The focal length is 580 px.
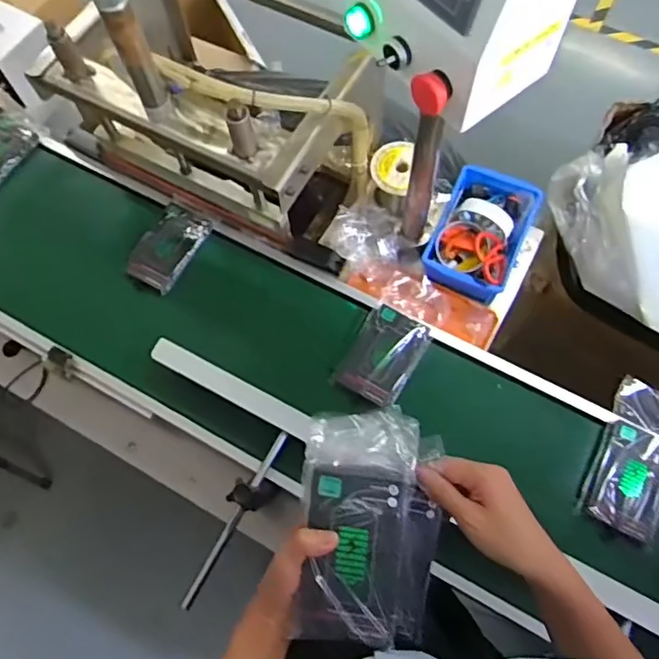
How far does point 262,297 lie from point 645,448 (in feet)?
1.80

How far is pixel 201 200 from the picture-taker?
0.88m

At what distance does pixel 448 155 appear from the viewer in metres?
1.60

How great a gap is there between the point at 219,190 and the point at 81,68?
22.7 centimetres

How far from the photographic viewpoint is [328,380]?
79.3cm

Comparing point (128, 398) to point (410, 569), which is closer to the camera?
point (410, 569)

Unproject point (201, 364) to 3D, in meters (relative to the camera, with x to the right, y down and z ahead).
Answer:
(-0.168, 0.046, 0.754)

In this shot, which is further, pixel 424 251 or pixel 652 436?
pixel 424 251

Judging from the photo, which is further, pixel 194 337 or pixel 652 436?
pixel 194 337

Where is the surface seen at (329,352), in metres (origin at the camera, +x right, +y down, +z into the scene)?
(0.000, 0.031, 0.807)

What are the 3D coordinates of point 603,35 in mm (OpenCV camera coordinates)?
(965, -1034, 2031)

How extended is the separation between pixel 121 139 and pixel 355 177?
0.36 meters

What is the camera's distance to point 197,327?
2.757 ft

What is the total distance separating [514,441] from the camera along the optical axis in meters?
0.74

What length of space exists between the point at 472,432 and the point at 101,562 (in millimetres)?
1034

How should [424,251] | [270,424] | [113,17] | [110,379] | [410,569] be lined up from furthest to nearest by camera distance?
[424,251] > [110,379] > [270,424] > [113,17] > [410,569]

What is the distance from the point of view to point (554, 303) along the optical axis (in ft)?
3.78

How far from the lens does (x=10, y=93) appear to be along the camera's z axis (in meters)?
1.05

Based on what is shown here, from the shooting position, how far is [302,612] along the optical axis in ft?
1.57

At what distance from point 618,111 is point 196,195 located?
889mm

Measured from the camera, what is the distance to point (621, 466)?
28.50 inches

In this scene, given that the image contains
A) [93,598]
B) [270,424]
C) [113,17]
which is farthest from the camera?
[93,598]

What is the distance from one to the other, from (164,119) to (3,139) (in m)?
0.38
